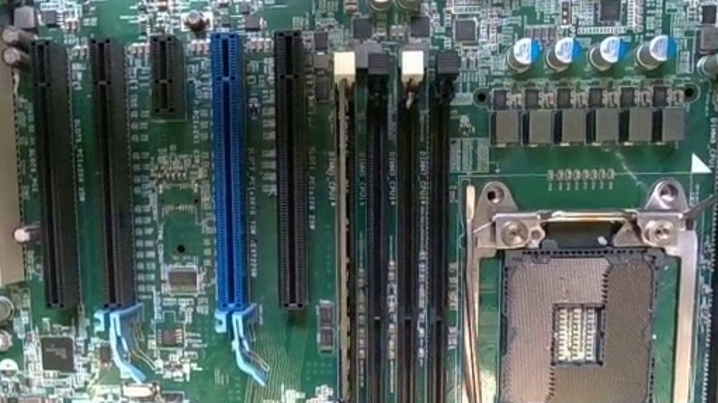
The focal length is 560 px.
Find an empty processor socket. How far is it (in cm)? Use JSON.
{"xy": [578, 333], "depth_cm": 18.6}
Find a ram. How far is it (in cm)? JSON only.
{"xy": [344, 230], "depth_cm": 18.4}
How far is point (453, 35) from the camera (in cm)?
18.0
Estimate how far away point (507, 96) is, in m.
0.181
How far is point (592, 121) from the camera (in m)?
0.176
